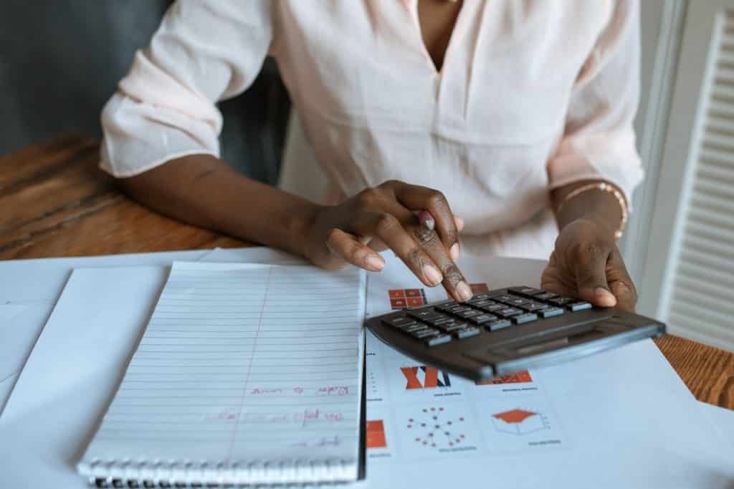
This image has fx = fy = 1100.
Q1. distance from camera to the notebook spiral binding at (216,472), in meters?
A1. 0.563 meters.

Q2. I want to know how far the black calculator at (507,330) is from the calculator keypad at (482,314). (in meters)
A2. 0.028 meters.

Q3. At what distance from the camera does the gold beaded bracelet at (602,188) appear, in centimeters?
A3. 93.7 centimeters.

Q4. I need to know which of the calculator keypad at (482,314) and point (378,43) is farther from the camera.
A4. Point (378,43).

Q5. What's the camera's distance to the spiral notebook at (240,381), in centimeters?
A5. 63.3 centimeters.

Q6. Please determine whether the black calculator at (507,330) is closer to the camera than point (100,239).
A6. Yes.

